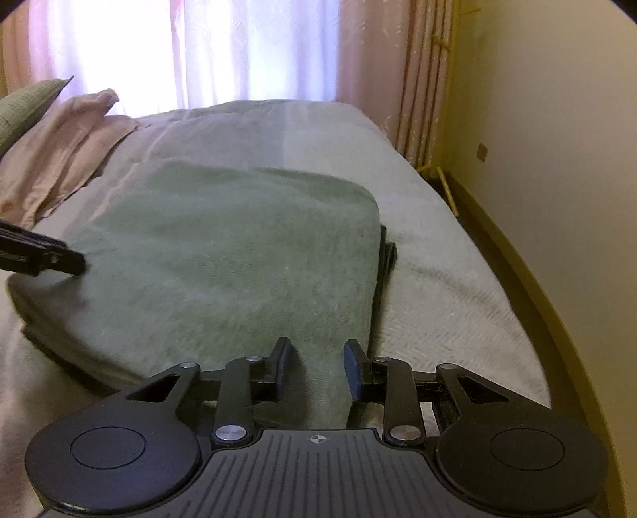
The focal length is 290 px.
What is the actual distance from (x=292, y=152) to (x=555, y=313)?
117.7 centimetres

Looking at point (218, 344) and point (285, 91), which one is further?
point (285, 91)

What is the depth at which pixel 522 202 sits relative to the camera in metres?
1.10

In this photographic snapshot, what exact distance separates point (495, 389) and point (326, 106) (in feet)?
2.81

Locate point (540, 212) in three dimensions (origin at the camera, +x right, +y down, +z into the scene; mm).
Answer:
(951, -260, 983)

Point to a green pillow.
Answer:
[24, 108]

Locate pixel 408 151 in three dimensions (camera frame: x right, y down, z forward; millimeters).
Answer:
(552, -722, 1606)

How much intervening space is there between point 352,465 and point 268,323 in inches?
4.48

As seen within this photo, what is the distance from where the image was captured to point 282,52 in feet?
3.74

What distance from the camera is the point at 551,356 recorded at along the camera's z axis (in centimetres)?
90.1

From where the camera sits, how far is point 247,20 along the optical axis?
998mm

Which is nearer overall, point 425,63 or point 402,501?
point 402,501

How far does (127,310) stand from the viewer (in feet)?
0.53

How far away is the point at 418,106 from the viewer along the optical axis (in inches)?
54.21

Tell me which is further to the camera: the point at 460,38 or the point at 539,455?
the point at 460,38

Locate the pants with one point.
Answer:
(223, 247)

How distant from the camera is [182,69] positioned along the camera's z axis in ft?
3.77

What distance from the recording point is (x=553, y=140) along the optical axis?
2.684 feet

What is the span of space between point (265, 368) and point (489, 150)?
161.2 cm
